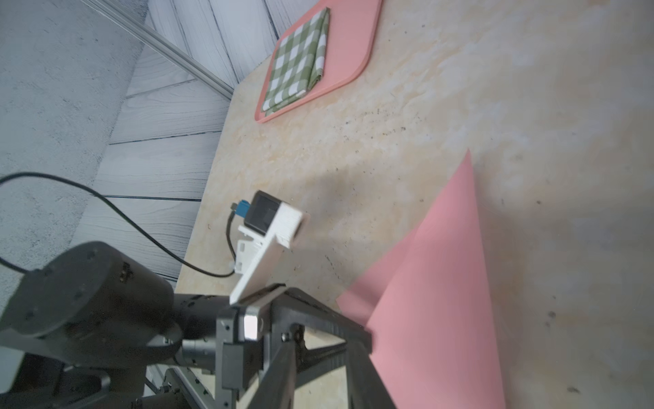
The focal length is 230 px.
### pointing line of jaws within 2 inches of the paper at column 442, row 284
no

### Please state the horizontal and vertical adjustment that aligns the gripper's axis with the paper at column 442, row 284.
3.5 inches to the right, 1.2 inches down

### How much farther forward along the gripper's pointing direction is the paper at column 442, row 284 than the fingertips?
about 2.7 inches

